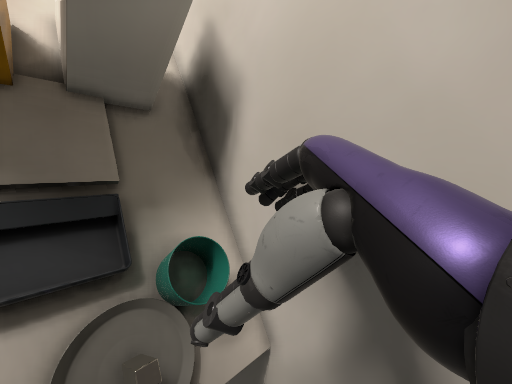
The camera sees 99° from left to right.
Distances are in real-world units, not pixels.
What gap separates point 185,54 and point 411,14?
0.58 m

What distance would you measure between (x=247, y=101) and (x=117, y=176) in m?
0.30

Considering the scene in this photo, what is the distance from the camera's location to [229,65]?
49.7cm

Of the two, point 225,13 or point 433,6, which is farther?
point 225,13

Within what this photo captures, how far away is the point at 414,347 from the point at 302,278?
0.26 m

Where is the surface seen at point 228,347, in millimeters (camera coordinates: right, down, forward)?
(-52, 293, 414)

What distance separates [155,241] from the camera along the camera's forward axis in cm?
41.9

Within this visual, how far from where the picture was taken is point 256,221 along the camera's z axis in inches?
18.52

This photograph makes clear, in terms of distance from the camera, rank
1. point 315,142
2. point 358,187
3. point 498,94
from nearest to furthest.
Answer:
point 358,187, point 315,142, point 498,94

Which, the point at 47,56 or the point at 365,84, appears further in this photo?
the point at 47,56

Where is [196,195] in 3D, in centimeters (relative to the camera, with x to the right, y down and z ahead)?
(-14.0, 0.8, 51.8)

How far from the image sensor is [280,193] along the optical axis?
0.34 metres

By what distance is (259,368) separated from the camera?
50.1 centimetres

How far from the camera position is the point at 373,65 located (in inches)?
11.16

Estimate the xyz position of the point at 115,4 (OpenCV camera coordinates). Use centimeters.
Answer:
(-21.3, -28.5, 33.4)

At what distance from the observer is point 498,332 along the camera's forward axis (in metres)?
0.06

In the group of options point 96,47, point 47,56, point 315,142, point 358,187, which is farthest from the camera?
point 47,56

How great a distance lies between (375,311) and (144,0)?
1.889ft

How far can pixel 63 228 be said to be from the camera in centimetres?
34.4

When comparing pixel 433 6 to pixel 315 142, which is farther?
pixel 433 6

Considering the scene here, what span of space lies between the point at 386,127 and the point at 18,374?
53.9cm

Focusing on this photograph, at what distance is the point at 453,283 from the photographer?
2.77 inches

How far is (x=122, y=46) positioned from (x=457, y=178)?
1.760ft
